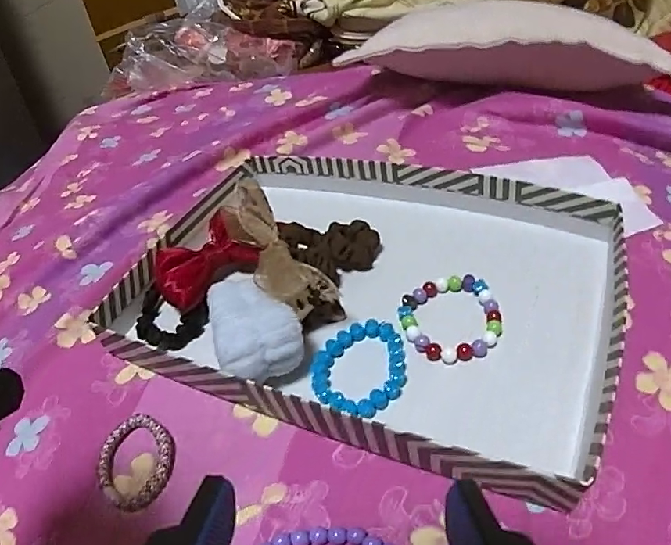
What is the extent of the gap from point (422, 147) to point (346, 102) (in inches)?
6.79

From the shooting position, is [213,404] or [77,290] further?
[77,290]

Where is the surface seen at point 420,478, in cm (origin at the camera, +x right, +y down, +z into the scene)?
(4.3, 10.1, 22.0)

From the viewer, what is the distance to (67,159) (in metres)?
0.689

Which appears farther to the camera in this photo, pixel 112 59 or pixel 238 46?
pixel 112 59

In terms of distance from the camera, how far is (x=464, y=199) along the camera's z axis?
1.217 ft

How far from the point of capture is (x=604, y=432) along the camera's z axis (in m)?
0.179

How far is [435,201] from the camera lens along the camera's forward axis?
385 millimetres

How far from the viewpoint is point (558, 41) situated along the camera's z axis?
0.444m

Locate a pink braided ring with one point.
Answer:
[137, 460]

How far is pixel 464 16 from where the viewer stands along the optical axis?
19.85 inches

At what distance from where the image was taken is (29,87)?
146.3 centimetres

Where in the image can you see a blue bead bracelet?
(357,378)

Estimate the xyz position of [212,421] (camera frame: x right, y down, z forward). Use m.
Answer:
(-0.074, 0.087, 0.269)

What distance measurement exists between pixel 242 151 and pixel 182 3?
0.964 metres

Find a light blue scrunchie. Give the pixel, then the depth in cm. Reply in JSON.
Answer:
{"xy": [255, 330], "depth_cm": 25.6}

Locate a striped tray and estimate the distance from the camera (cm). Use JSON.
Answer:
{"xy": [419, 451], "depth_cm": 20.7}

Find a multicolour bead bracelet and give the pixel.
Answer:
(450,318)

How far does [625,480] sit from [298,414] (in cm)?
17.6

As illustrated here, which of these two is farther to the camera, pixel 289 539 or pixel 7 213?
pixel 7 213

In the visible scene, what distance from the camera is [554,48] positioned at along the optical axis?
1.490 ft

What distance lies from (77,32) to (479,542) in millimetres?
1787
